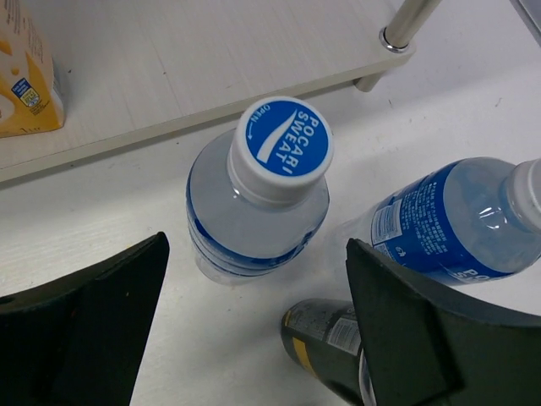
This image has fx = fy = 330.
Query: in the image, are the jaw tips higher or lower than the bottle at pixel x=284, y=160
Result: lower
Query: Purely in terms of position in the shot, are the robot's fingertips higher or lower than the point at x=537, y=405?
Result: higher
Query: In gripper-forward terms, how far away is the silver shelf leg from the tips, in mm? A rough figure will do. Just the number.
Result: 225
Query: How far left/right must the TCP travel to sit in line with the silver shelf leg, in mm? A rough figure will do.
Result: 116 right
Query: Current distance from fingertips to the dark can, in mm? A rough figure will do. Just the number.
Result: 81
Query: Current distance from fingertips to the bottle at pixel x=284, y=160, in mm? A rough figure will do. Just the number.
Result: 62
